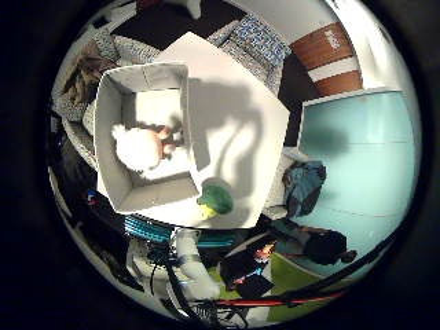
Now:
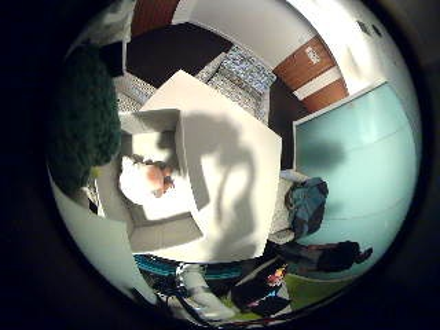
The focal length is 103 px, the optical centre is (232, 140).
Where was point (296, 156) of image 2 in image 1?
[301, 135]
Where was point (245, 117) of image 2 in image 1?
[256, 84]
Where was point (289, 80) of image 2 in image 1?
[304, 59]
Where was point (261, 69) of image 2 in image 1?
[277, 41]
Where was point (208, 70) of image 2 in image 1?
[219, 36]
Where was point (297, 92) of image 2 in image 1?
[311, 73]
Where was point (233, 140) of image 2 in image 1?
[241, 104]
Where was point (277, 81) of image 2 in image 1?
[291, 57]
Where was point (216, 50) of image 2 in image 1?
[228, 16]
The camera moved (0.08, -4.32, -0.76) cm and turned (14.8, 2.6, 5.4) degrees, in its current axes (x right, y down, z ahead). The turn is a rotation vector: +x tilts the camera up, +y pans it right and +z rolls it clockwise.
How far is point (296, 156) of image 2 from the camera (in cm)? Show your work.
Same point in image 1: (301, 135)
Lens distortion: too large to triangulate
Depth by eye ≈ 221.2 cm
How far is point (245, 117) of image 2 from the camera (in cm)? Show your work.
Same point in image 1: (256, 84)
Lens distortion: too large to triangulate
Depth by eye ≈ 59.0 cm
